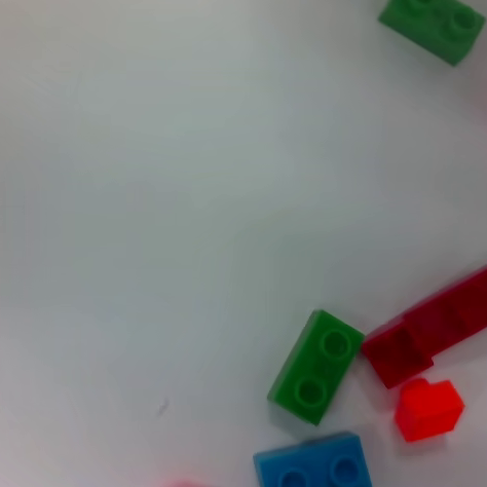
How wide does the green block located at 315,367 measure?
0.7 inches.
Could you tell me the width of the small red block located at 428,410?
0.8 inches.
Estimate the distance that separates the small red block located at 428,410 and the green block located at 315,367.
1.4 inches.
